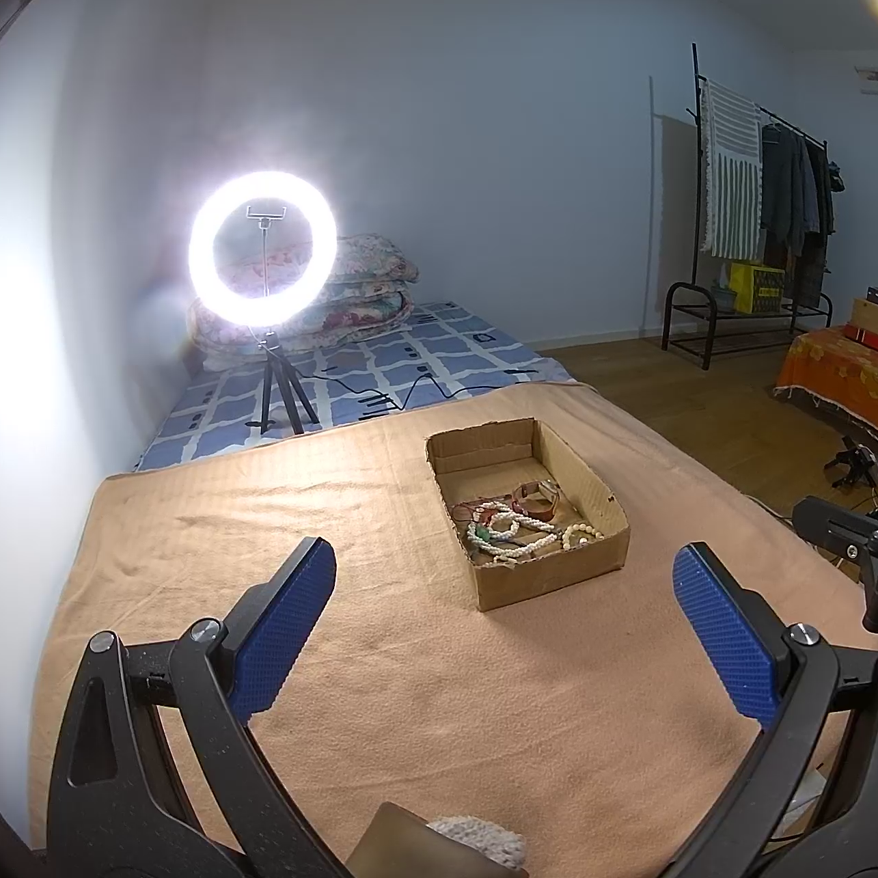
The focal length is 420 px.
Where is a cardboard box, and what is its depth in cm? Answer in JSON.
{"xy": [482, 463], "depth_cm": 60.7}
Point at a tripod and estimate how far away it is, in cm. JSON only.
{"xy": [277, 367], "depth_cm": 67.1}
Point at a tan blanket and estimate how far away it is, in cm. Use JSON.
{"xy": [576, 719], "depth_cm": 27.8}
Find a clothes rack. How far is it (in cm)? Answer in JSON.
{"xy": [773, 337], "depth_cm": 238.3}
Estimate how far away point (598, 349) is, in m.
2.171
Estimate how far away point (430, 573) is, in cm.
43.0
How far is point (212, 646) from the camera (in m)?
0.061
